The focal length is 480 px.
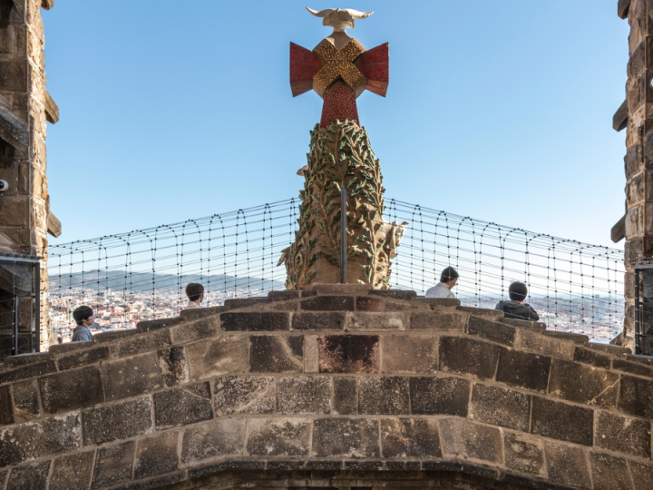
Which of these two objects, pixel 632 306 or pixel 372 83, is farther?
pixel 372 83

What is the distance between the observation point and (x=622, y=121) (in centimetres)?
526

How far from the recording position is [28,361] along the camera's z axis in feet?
11.0

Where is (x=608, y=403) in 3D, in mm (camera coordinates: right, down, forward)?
(1969, 1106, 3269)

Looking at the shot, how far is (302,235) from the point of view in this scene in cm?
613

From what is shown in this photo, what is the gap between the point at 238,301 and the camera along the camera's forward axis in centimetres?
347

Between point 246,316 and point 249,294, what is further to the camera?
point 249,294

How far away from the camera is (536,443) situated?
323 cm

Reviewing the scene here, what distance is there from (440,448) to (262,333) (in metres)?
1.45

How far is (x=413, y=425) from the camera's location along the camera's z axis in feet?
10.7

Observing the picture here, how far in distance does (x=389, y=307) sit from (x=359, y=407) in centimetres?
73

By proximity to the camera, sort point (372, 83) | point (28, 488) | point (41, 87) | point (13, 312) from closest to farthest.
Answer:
point (28, 488) < point (13, 312) < point (41, 87) < point (372, 83)

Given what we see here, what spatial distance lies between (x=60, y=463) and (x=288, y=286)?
146 inches

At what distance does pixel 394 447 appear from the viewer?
3192 mm

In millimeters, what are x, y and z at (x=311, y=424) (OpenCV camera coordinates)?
(-102, 1242, 3308)

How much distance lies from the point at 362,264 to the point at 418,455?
280 cm

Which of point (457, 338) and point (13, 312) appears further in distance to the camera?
point (13, 312)

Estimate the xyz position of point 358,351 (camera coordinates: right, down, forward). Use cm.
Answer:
(23, 76, 339)

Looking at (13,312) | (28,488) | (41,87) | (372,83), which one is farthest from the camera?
(372,83)

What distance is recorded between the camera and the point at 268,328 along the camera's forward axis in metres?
3.45

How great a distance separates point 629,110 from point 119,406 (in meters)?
5.42

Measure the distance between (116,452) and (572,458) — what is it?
10.1ft

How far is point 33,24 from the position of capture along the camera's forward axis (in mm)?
4939
